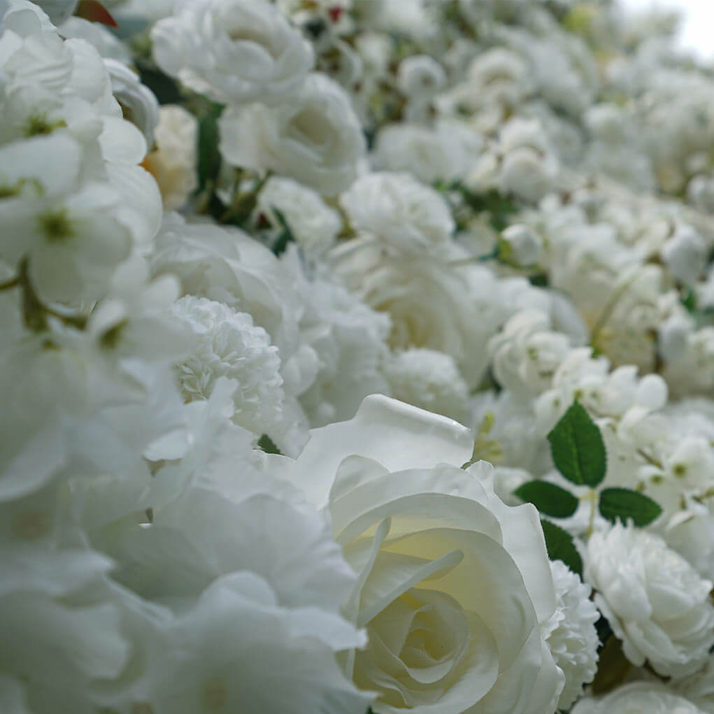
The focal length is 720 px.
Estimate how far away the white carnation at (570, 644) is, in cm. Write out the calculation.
Edge pixels: (563, 563), (563, 711)
True size ~ 7.0 cm
Size in pixels = 711 - 563 = 148 px
Distance = focal length * true size / size in pixels = 720 * 7.0 / 148 = 34.1 cm
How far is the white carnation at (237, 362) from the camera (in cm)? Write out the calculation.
Edge pixels: (180, 299), (271, 432)
True size ~ 7.1 cm
Size in pixels = sqrt((271 - 180)**2 + (432 - 299)**2) = 161 px
Distance = focal length * true size / size in pixels = 720 * 7.1 / 161 = 31.8 cm
